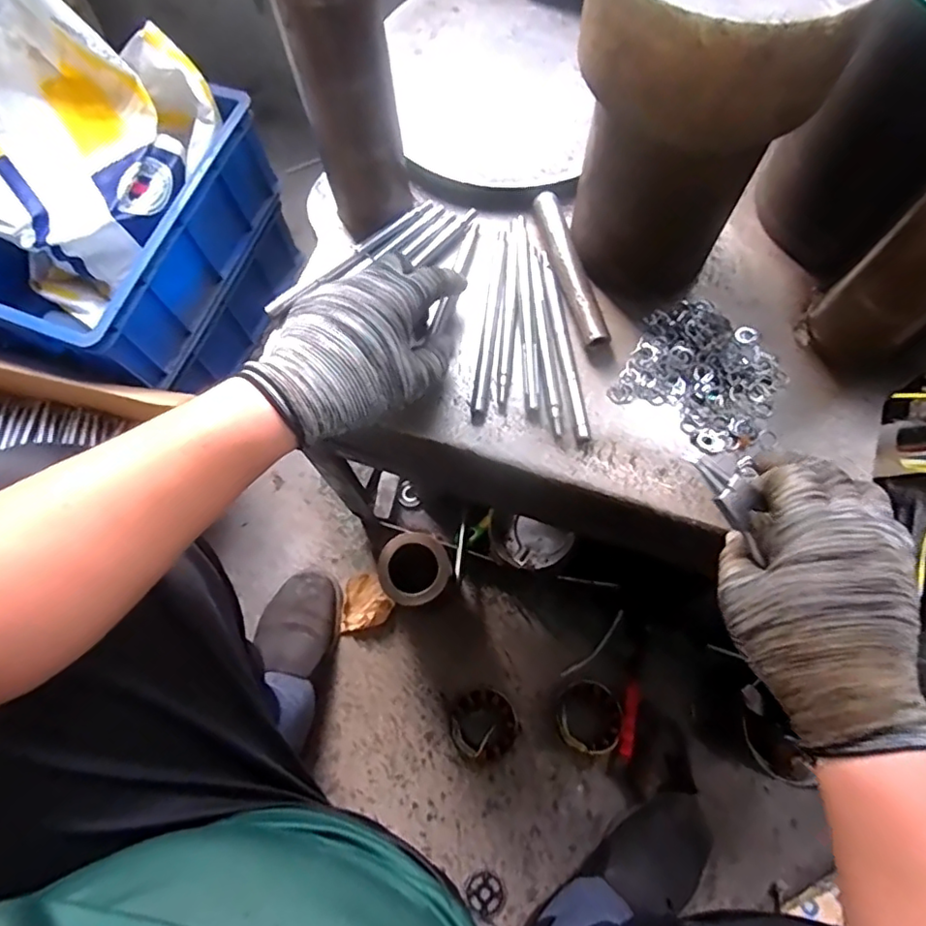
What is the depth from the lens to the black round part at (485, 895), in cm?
72.2
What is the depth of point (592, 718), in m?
0.735
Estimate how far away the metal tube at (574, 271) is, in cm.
46.4
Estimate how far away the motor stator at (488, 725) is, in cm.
77.0
